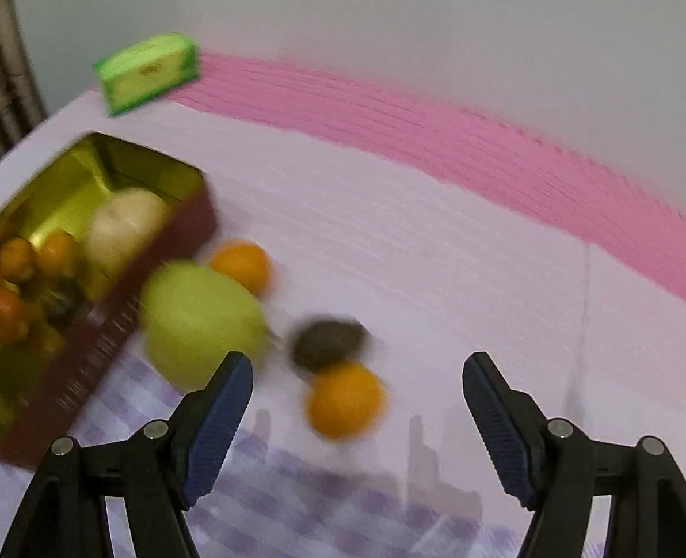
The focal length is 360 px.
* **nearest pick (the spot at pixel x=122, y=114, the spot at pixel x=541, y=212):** the spot at pixel x=541, y=212
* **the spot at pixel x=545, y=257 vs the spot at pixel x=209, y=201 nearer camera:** the spot at pixel x=209, y=201
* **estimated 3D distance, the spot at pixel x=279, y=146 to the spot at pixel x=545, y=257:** 9.9 inches
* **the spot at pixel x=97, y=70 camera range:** 12.2 inches
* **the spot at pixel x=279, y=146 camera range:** 12.1 inches
